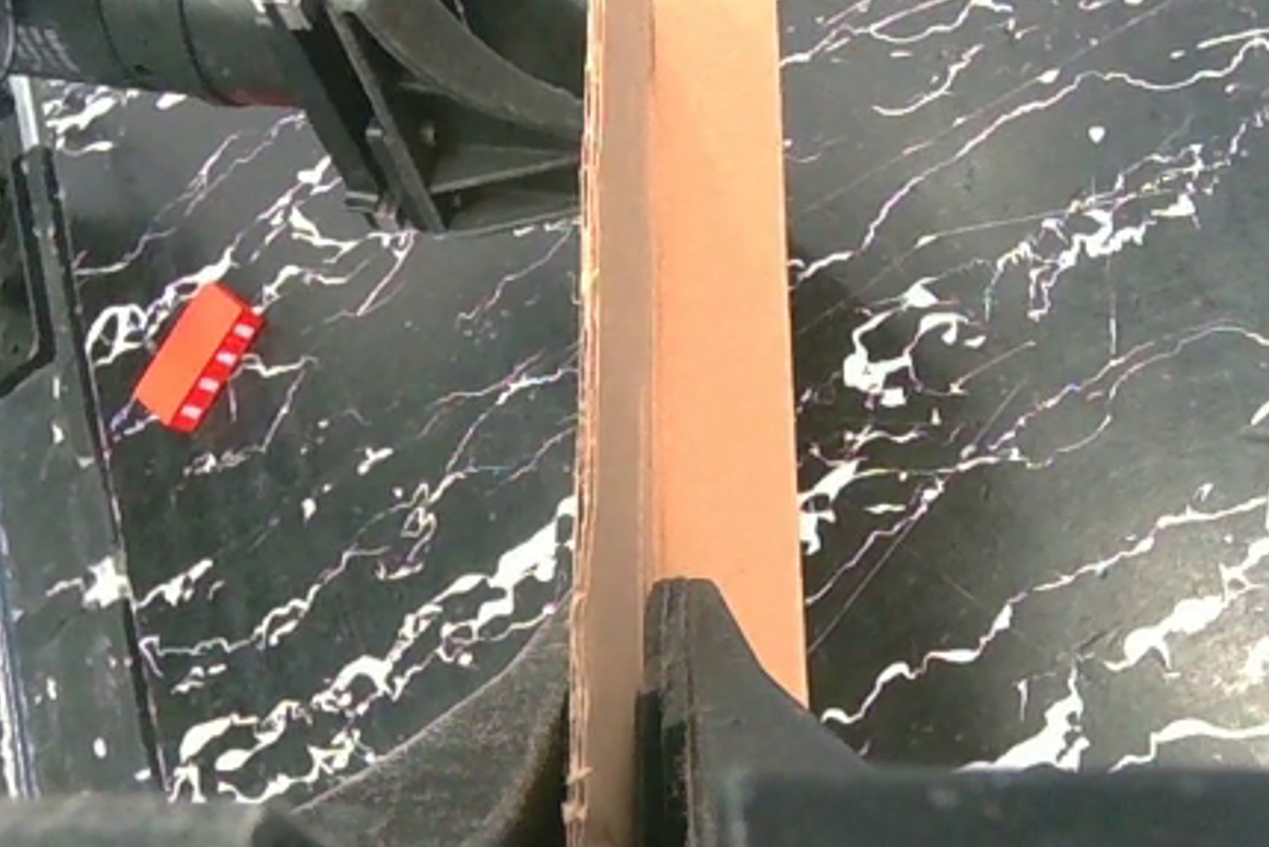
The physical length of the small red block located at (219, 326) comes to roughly 5.9 centimetres.
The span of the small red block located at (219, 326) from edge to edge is 3.2 centimetres.
